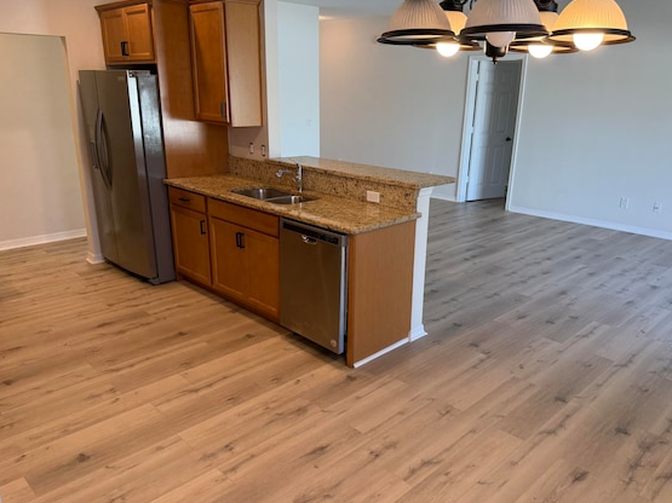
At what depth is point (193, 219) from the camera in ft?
13.7

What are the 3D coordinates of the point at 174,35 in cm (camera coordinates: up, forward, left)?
(162, 404, 121)

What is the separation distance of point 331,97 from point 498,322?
6.56 metres

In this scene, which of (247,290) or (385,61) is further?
(385,61)

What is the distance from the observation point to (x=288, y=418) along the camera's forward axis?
264 centimetres

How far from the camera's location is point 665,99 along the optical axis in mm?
5718

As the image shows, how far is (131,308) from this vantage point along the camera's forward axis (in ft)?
13.0

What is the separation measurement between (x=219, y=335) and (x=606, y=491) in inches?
94.7

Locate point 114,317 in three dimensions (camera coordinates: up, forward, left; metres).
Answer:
(-0.47, 3.82, 1.59)

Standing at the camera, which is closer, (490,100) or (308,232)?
(308,232)

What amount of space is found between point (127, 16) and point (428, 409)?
143 inches

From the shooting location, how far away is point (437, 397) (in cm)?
285

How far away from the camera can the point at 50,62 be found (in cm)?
534

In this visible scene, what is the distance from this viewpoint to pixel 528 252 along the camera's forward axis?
5.53 m

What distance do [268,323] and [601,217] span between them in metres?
4.81

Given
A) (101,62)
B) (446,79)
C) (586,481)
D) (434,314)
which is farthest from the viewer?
(446,79)

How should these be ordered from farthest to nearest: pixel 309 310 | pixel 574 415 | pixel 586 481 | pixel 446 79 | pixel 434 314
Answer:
1. pixel 446 79
2. pixel 434 314
3. pixel 309 310
4. pixel 574 415
5. pixel 586 481

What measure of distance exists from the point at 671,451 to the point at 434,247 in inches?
136

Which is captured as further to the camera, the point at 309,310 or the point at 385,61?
the point at 385,61

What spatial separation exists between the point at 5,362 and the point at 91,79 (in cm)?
230

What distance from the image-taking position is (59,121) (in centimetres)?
550

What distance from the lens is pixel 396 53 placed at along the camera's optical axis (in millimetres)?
8185

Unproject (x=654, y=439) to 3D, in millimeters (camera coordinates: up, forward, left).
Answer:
(-919, 2497, -1555)
